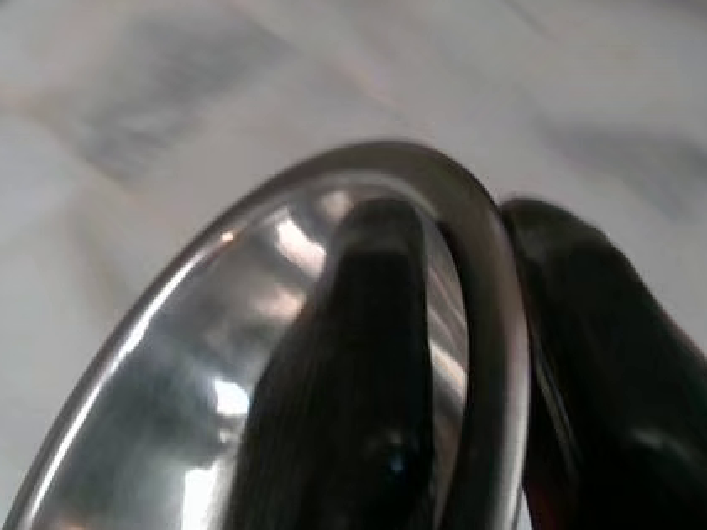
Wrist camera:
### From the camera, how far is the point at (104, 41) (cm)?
approximately 80.6 centimetres

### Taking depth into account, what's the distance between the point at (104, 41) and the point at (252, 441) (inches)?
approximately 33.4 inches

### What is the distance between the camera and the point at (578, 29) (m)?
approximately 0.784 metres

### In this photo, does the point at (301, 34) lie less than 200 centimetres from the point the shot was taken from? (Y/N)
Y

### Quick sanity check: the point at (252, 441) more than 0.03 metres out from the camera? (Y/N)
Y

